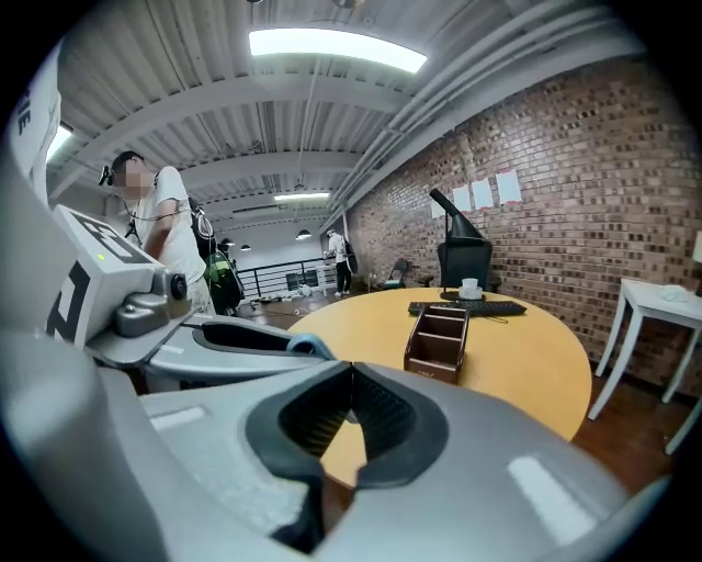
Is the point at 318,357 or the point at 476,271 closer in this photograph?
the point at 318,357

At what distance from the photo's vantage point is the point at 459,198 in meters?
1.59

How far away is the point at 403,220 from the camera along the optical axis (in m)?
2.62

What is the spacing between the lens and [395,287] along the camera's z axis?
8.176 feet

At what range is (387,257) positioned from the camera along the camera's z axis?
3.29 meters

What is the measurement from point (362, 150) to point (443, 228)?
2.25 metres

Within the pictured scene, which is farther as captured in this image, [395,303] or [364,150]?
[364,150]

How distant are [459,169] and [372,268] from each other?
2837mm

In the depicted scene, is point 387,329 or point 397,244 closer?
point 387,329

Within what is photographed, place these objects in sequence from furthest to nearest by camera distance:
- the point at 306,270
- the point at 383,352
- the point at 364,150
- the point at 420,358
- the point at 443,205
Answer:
1. the point at 306,270
2. the point at 364,150
3. the point at 443,205
4. the point at 383,352
5. the point at 420,358

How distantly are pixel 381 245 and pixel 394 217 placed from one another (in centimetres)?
74.0

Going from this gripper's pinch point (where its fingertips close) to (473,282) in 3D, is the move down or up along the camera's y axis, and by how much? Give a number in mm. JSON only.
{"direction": "up", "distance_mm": 40}

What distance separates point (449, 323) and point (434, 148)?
2.40 meters

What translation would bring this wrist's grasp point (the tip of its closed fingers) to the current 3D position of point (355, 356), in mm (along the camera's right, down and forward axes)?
(13, 145, 300)

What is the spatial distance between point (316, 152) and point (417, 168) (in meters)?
1.81

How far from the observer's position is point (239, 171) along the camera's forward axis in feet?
7.10

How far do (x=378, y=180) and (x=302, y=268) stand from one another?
2.96 metres

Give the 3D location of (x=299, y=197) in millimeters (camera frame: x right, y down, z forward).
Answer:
(-1140, -1760, 3204)

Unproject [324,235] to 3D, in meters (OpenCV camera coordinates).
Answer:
(-0.934, -1.405, 5.077)

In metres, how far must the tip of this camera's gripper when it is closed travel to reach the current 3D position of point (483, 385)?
0.31

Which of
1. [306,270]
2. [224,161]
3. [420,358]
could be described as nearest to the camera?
[420,358]

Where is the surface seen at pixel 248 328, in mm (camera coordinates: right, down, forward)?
(-79, 37, 109)

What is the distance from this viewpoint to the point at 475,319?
484 mm

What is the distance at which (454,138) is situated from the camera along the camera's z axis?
1.37 meters

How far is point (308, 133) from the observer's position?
201.7 centimetres

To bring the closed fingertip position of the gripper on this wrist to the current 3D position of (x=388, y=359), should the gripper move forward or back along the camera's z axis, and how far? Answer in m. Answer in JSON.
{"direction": "forward", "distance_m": 0.267}

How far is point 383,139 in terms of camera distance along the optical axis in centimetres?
202.1
